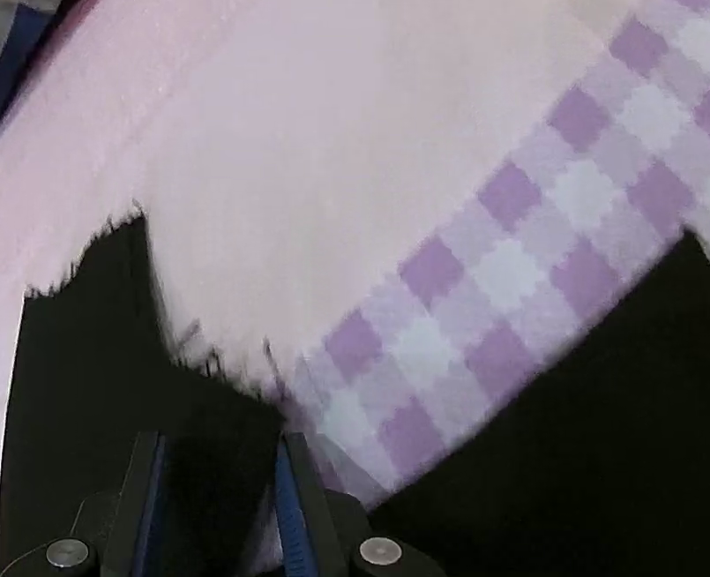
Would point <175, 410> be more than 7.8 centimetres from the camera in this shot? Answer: yes
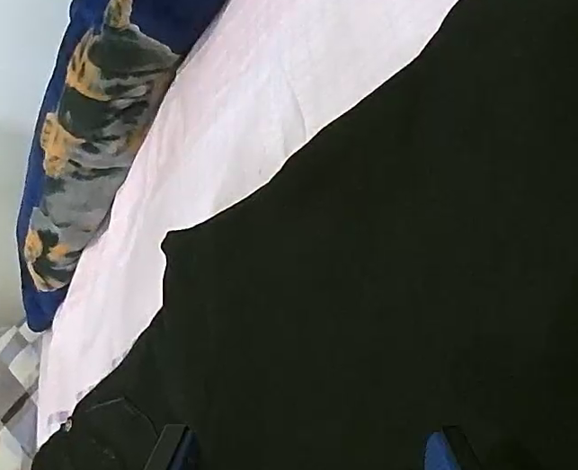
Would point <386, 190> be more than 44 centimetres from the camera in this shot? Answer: no
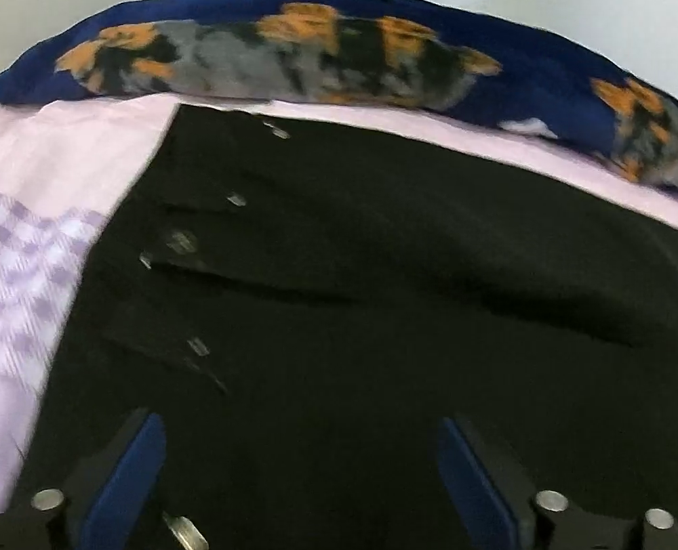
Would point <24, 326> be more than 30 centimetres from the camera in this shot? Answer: no
